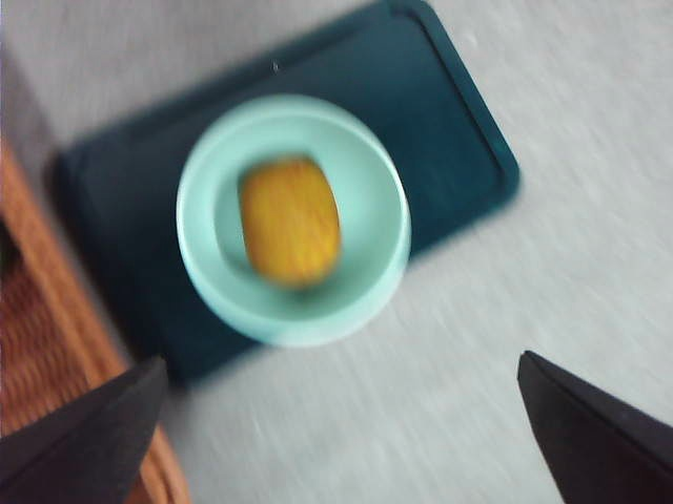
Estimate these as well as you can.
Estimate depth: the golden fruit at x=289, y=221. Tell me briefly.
That's 26 centimeters.
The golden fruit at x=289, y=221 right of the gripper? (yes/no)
No.
